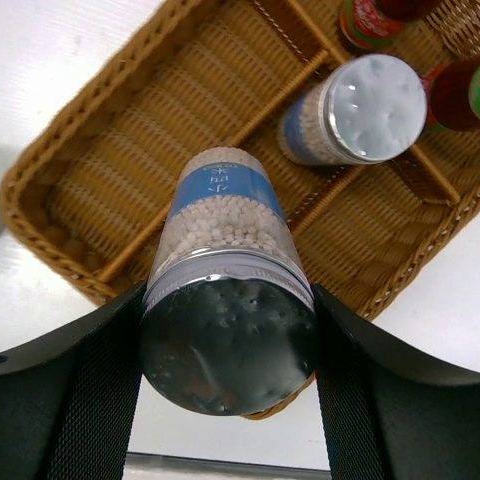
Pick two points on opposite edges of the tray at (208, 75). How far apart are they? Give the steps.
True size ~ 28.7 cm
Edge pixels: (135, 34), (402, 287)
Size in pixels = sqrt((402 - 135)**2 + (287 - 34)**2) = 368 px
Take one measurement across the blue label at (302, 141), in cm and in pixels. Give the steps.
True size ~ 4.2 cm
Edge pixels: (294, 104), (307, 162)
Size in pixels = sqrt((307 - 294)**2 + (162 - 104)**2) = 59 px
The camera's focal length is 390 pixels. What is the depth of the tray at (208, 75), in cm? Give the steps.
Depth = focal length * true size / size in pixels = 390 * 28.7 / 368 = 30.4 cm
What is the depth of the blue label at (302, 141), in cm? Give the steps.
Depth = focal length * true size / size in pixels = 390 * 4.2 / 59 = 27.8 cm
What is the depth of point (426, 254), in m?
0.33
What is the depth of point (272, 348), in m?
0.11
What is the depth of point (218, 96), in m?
0.34
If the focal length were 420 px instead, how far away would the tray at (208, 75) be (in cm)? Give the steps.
Depth = focal length * true size / size in pixels = 420 * 28.7 / 368 = 32.8 cm
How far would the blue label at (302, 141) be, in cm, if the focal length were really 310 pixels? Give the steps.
Depth = focal length * true size / size in pixels = 310 * 4.2 / 59 = 22.1 cm
